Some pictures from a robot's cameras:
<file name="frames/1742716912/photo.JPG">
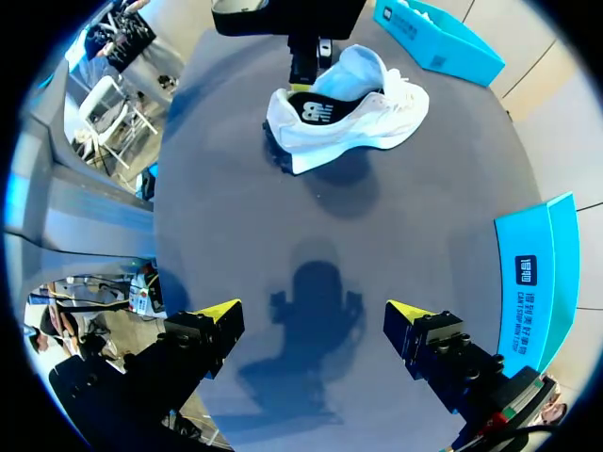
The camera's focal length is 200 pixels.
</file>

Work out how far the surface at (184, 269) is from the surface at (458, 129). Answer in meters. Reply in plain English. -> The distance is about 0.594 metres.
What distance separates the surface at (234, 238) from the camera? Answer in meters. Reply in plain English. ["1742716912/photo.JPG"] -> Depth: 0.278 metres.
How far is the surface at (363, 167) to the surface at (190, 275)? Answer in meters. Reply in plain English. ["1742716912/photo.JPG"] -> They're about 0.325 metres apart.
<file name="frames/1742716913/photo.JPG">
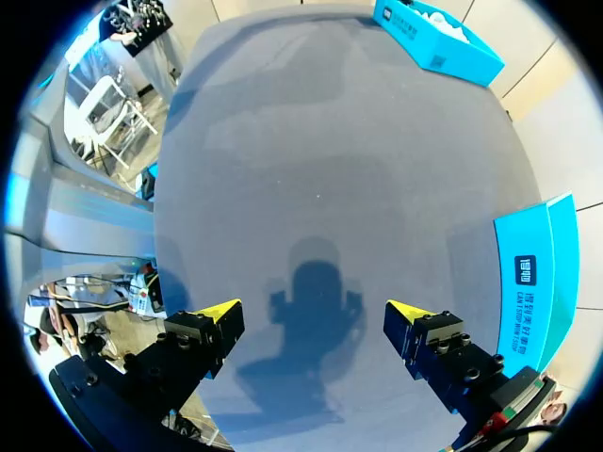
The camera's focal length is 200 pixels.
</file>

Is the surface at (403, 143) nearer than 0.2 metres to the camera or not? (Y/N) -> N
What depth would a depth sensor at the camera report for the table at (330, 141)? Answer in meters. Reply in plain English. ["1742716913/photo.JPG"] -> About 0.294 metres.
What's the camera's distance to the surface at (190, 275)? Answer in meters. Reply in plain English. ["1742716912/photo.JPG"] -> It's about 0.271 metres away.
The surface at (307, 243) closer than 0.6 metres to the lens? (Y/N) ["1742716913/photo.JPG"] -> Y
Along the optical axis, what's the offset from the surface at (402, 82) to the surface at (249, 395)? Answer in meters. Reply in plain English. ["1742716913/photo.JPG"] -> That's about -0.072 metres.
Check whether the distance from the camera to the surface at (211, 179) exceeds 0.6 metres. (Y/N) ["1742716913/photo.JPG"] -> N
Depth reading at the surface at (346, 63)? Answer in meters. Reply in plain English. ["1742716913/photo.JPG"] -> 0.322 metres from the camera.
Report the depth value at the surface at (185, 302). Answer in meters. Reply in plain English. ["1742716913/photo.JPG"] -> It's roughly 0.264 metres from the lens.
